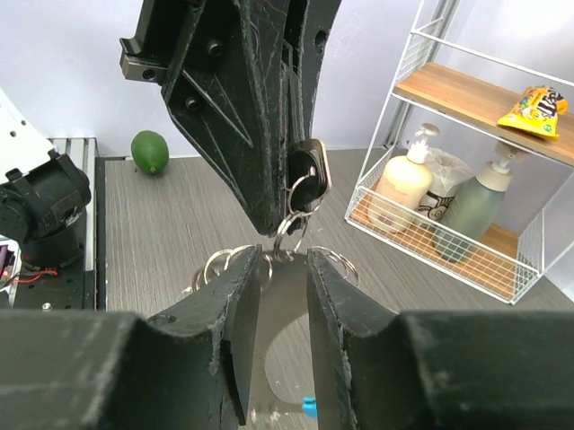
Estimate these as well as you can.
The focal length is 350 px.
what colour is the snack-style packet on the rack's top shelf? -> mostly yellow
Please report the distance between the lens and the lime at <150, 150>. Measure in inches. Answer in JSON. -> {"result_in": 23.9}
depth of the spot at <313, 178>
Measure in inches. Answer in JSON. -> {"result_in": 5.4}
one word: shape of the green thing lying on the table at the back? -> oval
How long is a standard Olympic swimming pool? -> 50 metres
Point <552, 109> — depth? Measure in inches. Answer in JSON. -> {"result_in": 17.5}
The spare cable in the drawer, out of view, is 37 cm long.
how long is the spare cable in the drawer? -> 37 cm
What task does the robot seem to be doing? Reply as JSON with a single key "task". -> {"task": "handling an object with metal rings using two grippers"}
